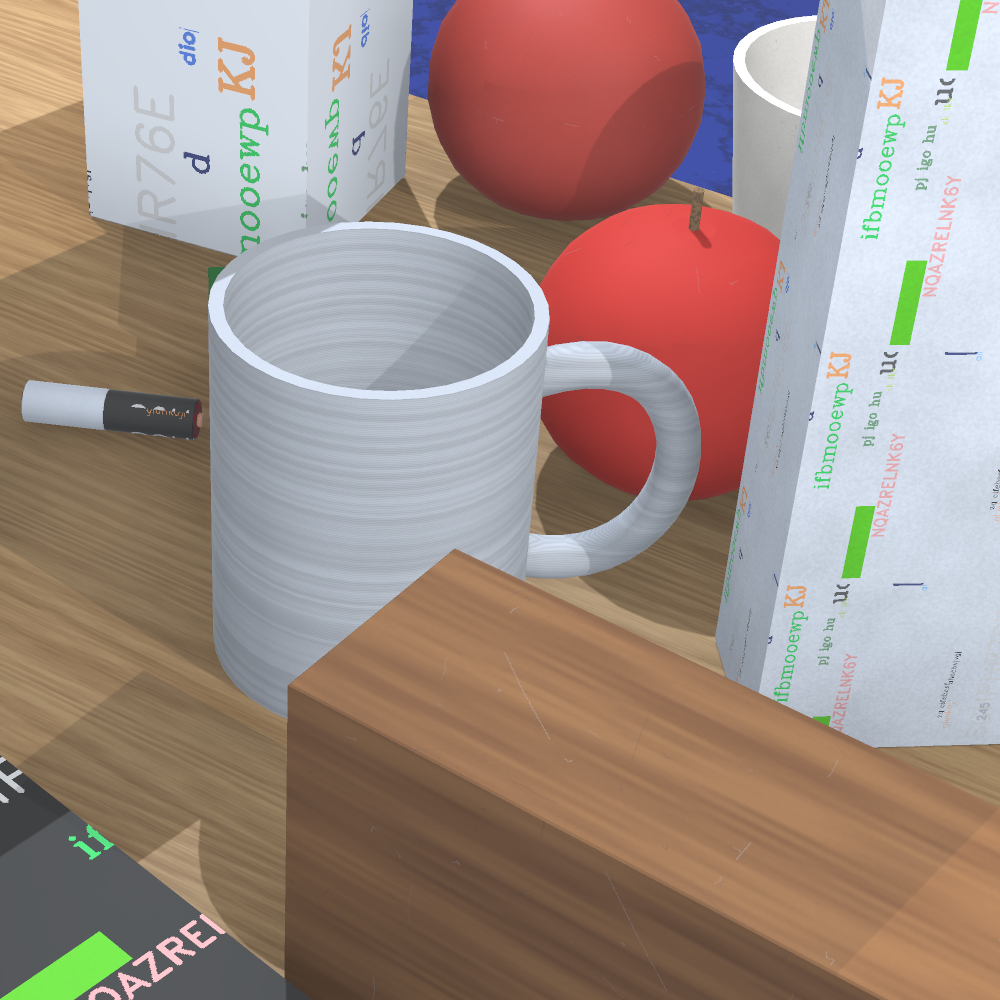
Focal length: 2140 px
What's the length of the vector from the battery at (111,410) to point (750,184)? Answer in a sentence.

Between the battery at (111,410) and point (750,184), the distance is 17.3 centimetres.

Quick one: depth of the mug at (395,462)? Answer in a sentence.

The range from the camera to the mug at (395,462) is 41.7 centimetres.

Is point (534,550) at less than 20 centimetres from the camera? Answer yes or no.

No

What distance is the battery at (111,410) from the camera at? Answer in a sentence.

In camera coordinates, the battery at (111,410) has a depth of 53.6 centimetres.

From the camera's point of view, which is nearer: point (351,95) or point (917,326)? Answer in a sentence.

Point (351,95) and point (917,326) differ in depth, and the closer of them is point (917,326).

